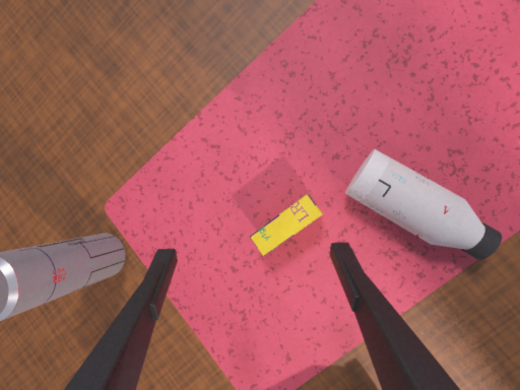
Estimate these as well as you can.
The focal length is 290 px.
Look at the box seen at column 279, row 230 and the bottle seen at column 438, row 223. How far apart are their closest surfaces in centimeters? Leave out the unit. 2.9
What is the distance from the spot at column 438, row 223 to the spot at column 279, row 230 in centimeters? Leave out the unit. 13.3
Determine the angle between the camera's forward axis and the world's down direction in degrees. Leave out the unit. 11
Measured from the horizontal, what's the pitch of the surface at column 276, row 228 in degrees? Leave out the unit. 0
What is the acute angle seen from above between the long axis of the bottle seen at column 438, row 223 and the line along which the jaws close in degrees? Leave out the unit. 34
